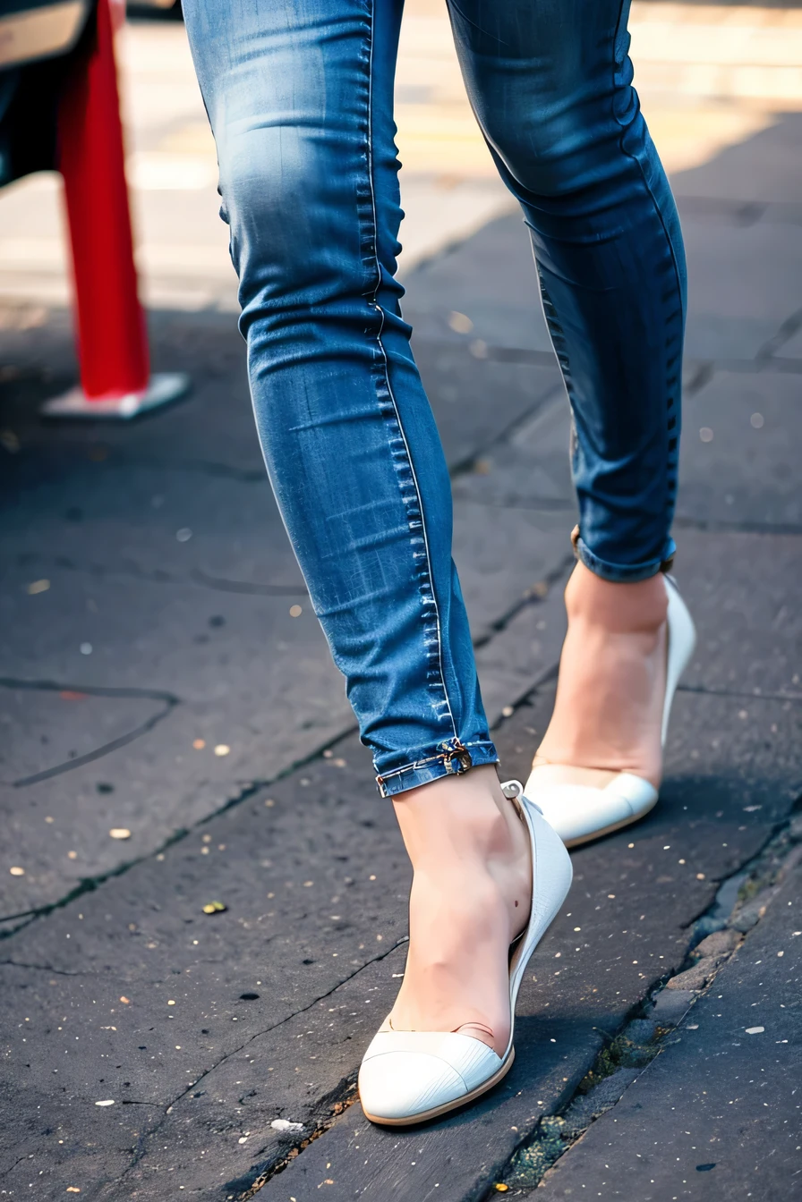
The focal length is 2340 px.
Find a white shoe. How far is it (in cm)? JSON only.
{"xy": [454, 1054], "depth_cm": 150.8}
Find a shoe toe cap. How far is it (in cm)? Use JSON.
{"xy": [406, 1084], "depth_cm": 150.1}
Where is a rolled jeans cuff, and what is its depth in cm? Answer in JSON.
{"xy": [437, 765], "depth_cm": 152.0}
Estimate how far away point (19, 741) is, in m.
2.160
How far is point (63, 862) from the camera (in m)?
1.937
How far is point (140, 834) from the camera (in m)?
1.978
